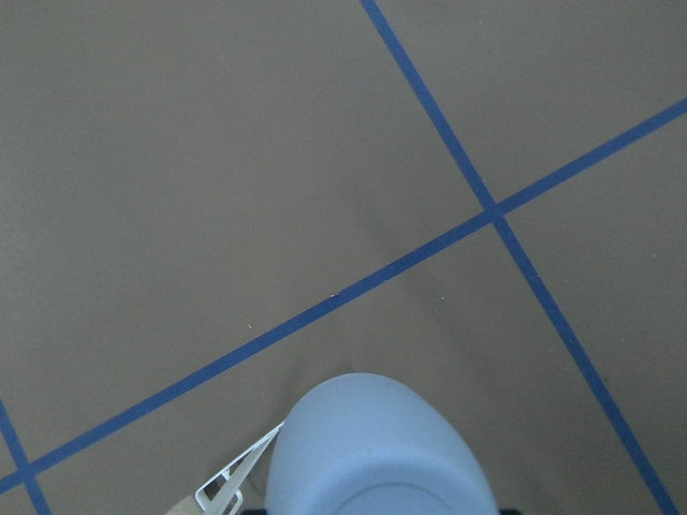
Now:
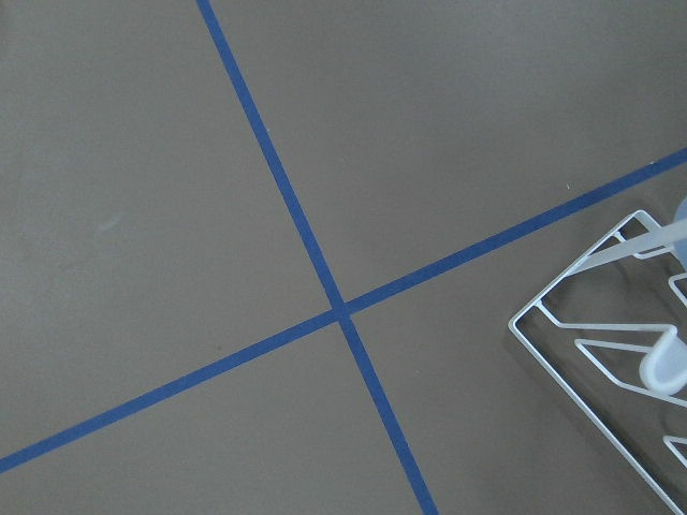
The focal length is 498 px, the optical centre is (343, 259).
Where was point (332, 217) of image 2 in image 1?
[18, 371]
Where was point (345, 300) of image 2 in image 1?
[33, 458]
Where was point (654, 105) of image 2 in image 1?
[337, 232]
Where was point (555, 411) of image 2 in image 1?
out of view
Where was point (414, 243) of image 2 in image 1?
[100, 393]
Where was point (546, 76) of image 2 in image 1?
[230, 207]
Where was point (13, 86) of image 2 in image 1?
out of view
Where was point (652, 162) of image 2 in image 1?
[335, 293]
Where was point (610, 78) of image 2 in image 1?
[294, 205]
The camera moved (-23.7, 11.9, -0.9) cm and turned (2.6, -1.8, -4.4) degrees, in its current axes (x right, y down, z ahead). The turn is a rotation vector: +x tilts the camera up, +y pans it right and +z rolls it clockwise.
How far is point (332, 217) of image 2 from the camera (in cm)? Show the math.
Same point in image 1: (18, 371)
Lens distortion: small
With the camera's turn undone = (18, 371) rotated by (-2.6, 1.8, 4.4) degrees = (28, 368)
Disparity in x = 28 - 332 = -304 px
Pixels from centre = 28 - 343 = -315 px
Depth = (focal length × move right - pixels from centre × move ahead) / disparity = (498 × (-23.7) - (-315) × (-0.9)) / (-304) = (-11802.6 - 283.5) / (-304) = -12086.1 / (-304) = 39.8 cm
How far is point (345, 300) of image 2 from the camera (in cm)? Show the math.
Same point in image 1: (33, 458)
Lens distortion: small
With the camera's turn undone = (33, 458) rotated by (-2.6, 1.8, 4.4) degrees = (34, 457)
Disparity in x = 34 - 345 = -311 px
Pixels from centre = 34 - 343 = -309 px
Depth = (focal length × move right - pixels from centre × move ahead) / disparity = (498 × (-23.7) - (-309) × (-0.9)) / (-311) = (-11802.6 - 278.1) / (-311) = -12080.7 / (-311) = 38.8 cm
